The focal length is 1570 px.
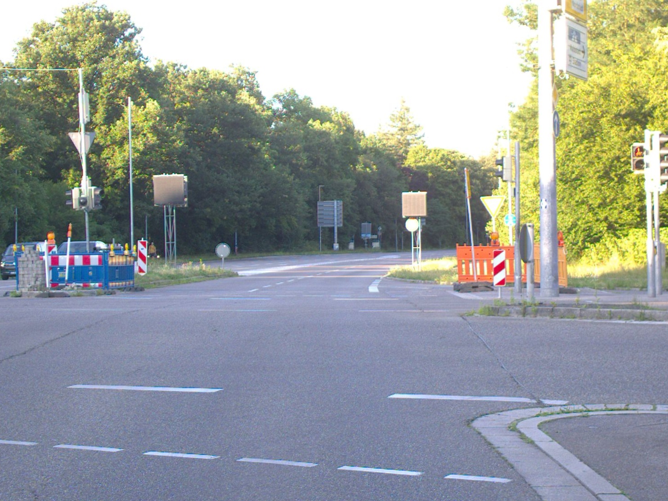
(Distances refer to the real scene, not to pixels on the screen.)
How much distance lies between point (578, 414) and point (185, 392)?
11.8 ft

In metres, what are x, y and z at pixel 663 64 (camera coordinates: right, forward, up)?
(13.27, 63.32, 7.44)

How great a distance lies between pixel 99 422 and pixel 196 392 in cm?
212

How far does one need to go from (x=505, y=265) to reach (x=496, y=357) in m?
16.4

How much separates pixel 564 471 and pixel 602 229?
52.4m

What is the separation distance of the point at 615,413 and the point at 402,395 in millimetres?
2027

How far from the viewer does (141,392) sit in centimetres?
1397

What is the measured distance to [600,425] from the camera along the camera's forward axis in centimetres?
1183

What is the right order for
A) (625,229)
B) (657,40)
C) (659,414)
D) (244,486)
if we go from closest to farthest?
(244,486), (659,414), (625,229), (657,40)

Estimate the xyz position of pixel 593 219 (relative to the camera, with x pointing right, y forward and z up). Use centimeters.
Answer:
(1003, 6074, 119)

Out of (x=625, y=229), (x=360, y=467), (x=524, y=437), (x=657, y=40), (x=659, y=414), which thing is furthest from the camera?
(x=657, y=40)

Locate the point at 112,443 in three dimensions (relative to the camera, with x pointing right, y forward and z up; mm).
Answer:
(-1512, 10707, -1310)

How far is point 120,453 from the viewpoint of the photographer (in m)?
10.3

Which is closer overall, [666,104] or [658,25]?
[666,104]

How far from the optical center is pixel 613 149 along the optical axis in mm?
60001

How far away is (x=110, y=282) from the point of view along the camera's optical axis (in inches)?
1565

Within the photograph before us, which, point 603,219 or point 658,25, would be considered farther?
point 658,25

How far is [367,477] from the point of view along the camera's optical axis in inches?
365

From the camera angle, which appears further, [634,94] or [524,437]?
[634,94]

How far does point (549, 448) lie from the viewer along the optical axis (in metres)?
10.5

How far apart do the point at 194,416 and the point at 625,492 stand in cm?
432

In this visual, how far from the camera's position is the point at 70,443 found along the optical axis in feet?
35.5

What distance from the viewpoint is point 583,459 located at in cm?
1004
